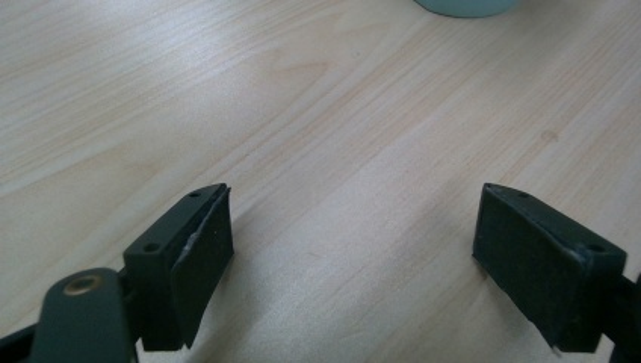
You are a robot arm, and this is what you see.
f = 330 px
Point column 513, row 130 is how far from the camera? Around 12.9cm.
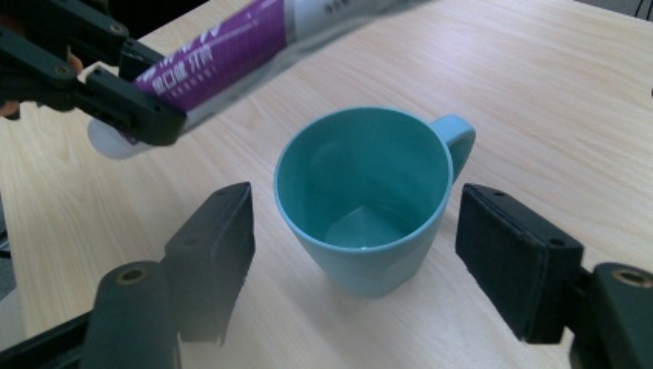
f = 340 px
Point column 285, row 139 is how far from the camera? Around 32.4cm.
